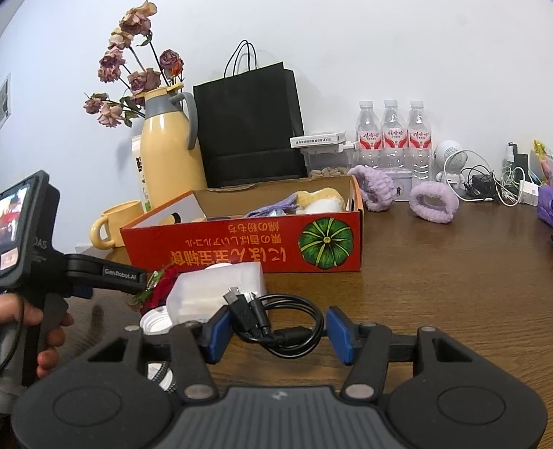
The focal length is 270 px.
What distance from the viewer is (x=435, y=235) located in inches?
14.05

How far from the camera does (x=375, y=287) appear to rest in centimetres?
25.9

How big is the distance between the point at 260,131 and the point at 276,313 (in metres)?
0.470

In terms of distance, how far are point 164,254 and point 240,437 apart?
1.106ft

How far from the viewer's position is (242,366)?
18.3cm

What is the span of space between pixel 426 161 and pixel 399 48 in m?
0.299

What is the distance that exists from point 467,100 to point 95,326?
0.862m

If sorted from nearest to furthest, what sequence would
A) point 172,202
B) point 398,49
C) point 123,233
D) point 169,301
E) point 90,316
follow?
point 169,301
point 90,316
point 123,233
point 172,202
point 398,49

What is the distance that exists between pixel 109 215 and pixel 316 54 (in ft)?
2.022

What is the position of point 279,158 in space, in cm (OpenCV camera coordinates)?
(0.7, -14.9, 60.7)

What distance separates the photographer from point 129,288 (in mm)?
230

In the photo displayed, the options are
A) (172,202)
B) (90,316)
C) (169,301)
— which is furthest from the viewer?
(172,202)

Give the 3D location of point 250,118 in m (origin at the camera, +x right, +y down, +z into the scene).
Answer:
(-0.061, -0.247, 0.601)

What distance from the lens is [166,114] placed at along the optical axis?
1.697 feet

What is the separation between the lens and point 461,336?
0.555ft

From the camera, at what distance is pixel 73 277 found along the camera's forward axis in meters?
0.188

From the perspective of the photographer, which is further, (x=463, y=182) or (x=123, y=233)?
(x=463, y=182)

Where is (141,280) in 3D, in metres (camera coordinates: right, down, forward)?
(-0.132, 0.052, 0.240)

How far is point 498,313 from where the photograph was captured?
17.7 centimetres

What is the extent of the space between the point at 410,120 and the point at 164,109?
22.10 inches

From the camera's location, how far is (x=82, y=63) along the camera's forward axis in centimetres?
78.6

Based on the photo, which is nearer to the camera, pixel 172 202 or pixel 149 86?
pixel 172 202

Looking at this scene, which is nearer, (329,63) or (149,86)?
(149,86)
